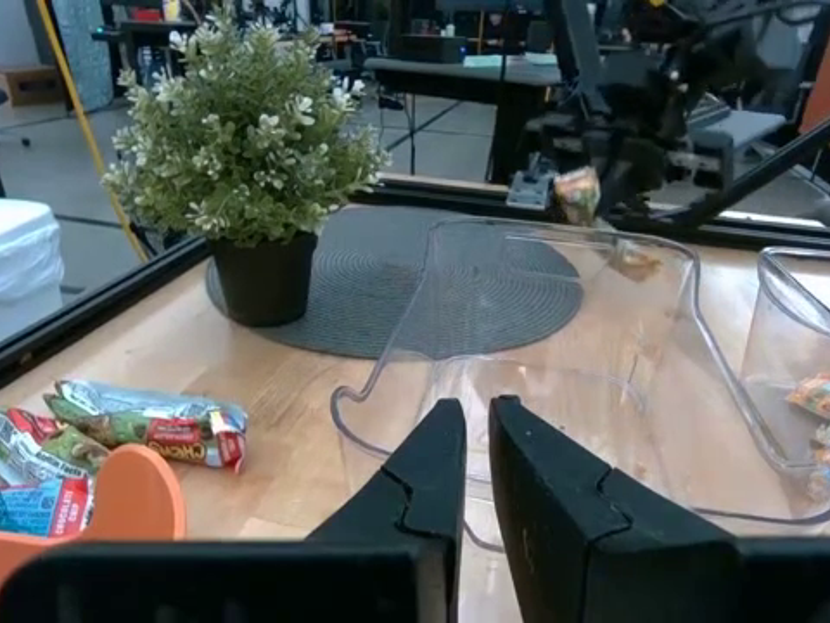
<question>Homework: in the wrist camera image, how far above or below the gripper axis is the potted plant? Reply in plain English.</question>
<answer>35 mm up relative to the gripper axis.</answer>
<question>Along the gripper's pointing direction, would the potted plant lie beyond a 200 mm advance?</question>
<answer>Yes</answer>
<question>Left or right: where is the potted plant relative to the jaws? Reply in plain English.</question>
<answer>Hmm, left.</answer>
